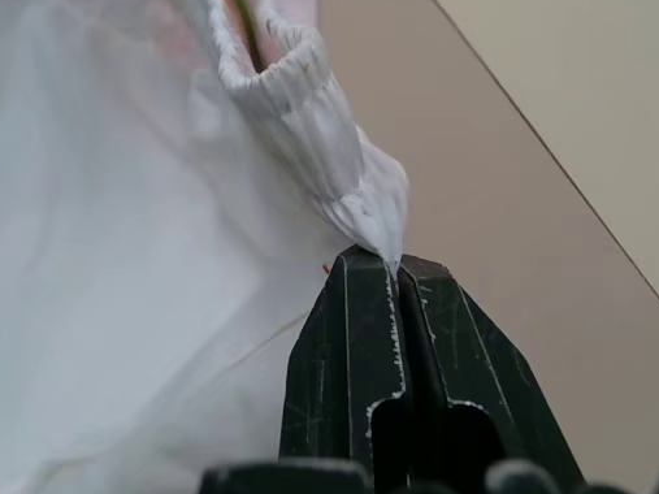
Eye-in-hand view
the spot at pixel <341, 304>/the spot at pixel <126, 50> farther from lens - The spot at pixel <126, 50>
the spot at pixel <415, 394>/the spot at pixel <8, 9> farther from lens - The spot at pixel <8, 9>
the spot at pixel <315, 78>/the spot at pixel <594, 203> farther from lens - The spot at pixel <594, 203>
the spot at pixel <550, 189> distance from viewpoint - 30 cm
